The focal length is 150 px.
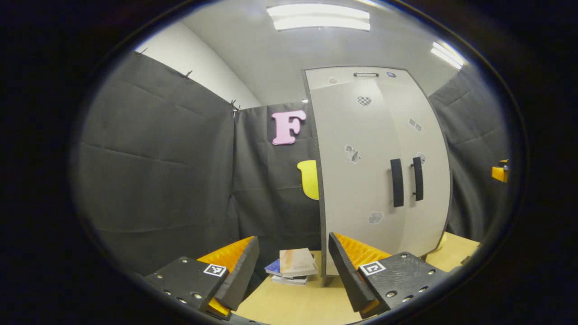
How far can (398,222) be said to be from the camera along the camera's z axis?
29.6 cm

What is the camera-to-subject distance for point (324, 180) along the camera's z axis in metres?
0.44

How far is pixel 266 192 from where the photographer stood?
115.2cm

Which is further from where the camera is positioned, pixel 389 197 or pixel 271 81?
pixel 271 81

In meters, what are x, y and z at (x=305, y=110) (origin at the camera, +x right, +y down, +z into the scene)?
(0.171, -0.619, 1.349)

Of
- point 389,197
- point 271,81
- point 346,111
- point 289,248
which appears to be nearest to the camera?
point 389,197

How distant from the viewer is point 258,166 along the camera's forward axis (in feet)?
4.04

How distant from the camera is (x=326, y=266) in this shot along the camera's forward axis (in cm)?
40.2

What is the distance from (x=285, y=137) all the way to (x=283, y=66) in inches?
87.68

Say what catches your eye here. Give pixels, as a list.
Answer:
- wooden table (293,307)

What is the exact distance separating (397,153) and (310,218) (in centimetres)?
90.6

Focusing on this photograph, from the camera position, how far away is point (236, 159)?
1.24 meters

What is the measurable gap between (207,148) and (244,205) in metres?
0.60

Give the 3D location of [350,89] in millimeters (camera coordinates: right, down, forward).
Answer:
(213, -294, 398)

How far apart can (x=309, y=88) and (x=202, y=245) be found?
3.848 ft

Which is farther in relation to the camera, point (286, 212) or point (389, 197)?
point (286, 212)

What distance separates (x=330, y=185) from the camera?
0.43 m

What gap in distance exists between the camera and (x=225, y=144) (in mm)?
1198
